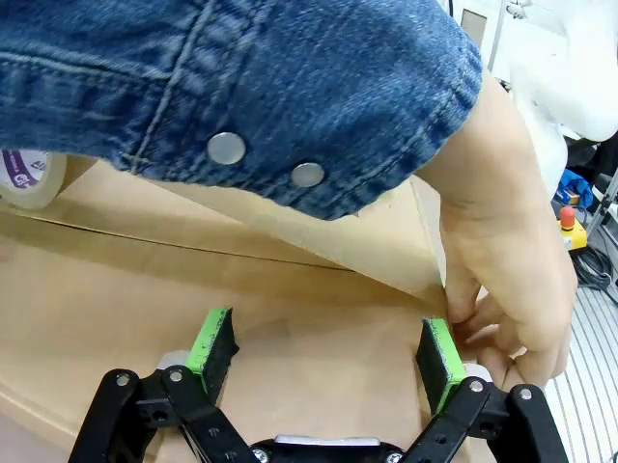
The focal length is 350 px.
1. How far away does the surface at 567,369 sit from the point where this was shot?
419 mm
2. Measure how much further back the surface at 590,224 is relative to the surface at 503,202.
605 mm
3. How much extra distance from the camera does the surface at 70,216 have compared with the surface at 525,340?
71 mm
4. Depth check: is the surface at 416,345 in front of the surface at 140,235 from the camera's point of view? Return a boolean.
true
